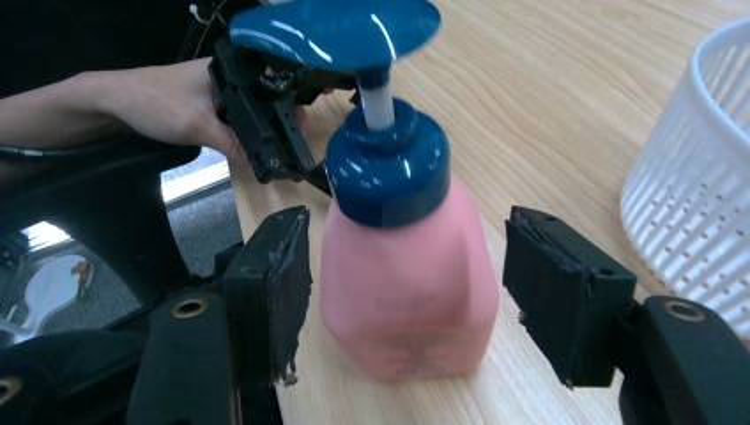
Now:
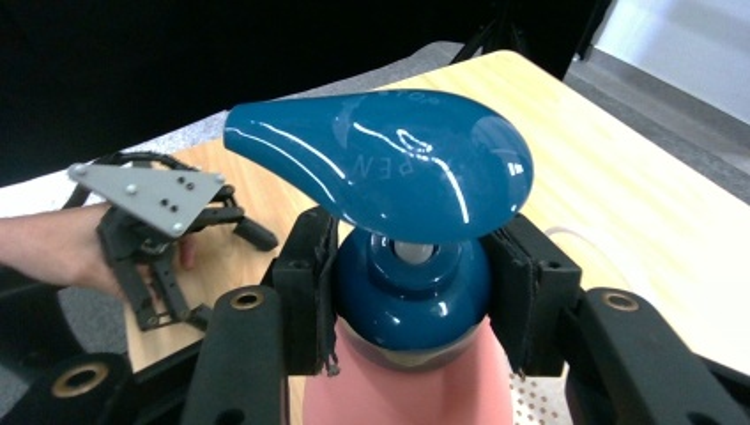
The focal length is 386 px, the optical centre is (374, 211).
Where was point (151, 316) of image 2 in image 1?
[273, 156]
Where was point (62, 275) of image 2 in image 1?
[173, 125]
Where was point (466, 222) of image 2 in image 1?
moved
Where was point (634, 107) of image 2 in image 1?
out of view
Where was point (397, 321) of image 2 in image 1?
moved
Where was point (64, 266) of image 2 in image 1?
[175, 114]
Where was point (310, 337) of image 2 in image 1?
on the gripper
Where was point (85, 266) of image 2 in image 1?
[196, 116]
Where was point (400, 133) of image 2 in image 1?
moved
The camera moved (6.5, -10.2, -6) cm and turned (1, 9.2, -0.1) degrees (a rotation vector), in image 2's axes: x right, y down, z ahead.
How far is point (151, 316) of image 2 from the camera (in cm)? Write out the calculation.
Match in image 1: (273, 156)
Lens distortion: small
Without the rotation = (273, 156) rotated by (-1, -9.2, 0.1) degrees = (204, 160)
Disparity in y = 160 - 316 = -156 px
Pixels from centre = 160 - 211 = -51 px
Depth = (focal length * move down - pixels from centre * move ahead) / disparity = (386 * (-10.2) - (-51) * (-6)) / (-156) = (-3937.2 - 306) / (-156) = -4243.2 / (-156) = 27.2 cm
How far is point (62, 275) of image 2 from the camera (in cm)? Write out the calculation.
Match in image 1: (173, 125)
Lens distortion: small
Without the rotation = (173, 125) rotated by (-1, -9.2, 0.1) degrees = (87, 123)
Disparity in y = 123 - 275 = -152 px
Pixels from centre = 123 - 211 = -88 px
Depth = (focal length * move down - pixels from centre * move ahead) / disparity = (386 * (-10.2) - (-88) * (-6)) / (-152) = (-3937.2 - 528) / (-152) = -4465.2 / (-152) = 29.4 cm
